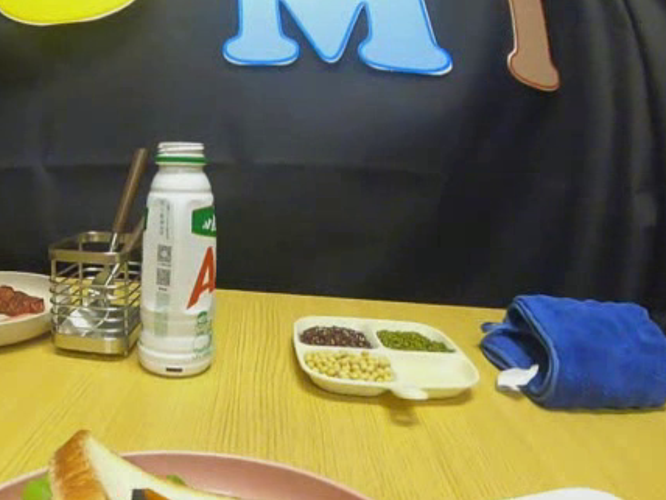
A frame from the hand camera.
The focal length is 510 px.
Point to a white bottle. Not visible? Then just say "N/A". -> (178, 264)
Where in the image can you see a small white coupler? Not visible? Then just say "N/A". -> N/A
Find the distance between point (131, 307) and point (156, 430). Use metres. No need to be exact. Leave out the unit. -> 0.16
